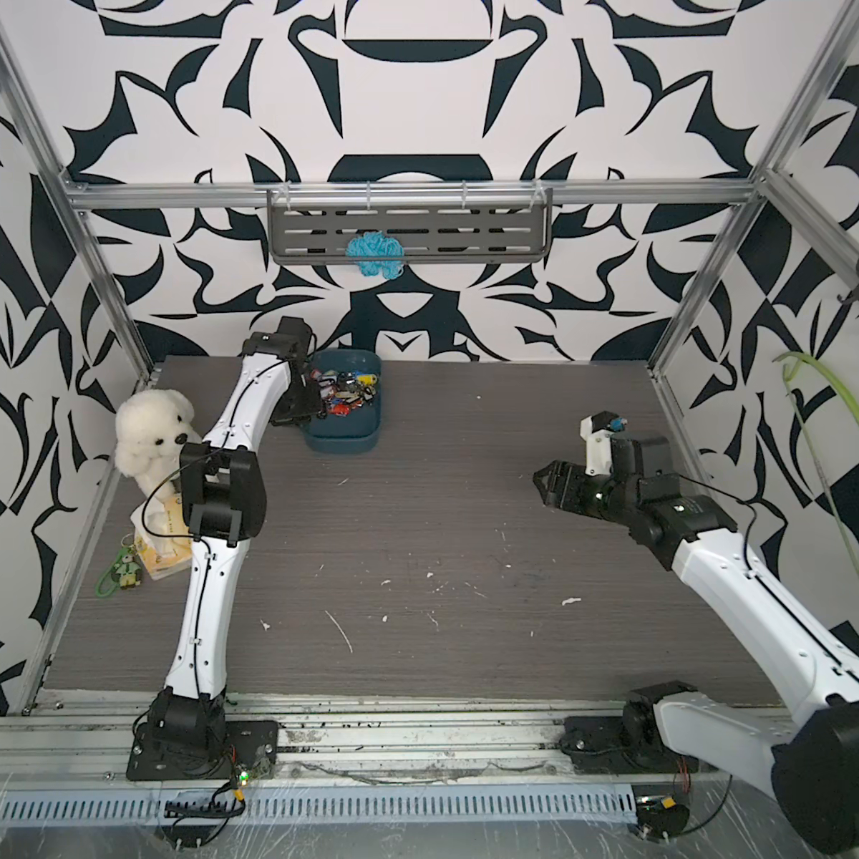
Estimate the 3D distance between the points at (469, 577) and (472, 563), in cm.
2.6
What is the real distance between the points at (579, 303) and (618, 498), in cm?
60.5
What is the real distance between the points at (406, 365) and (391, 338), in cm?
7.1
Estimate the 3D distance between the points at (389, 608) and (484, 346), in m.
0.63
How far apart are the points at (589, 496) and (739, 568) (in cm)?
21.6
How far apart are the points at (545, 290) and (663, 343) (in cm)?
31.5
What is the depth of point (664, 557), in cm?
58.2
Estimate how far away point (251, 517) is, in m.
0.68
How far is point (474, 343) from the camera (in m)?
1.24
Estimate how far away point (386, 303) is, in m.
1.15
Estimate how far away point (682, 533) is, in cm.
55.4
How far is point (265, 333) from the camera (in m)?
0.81
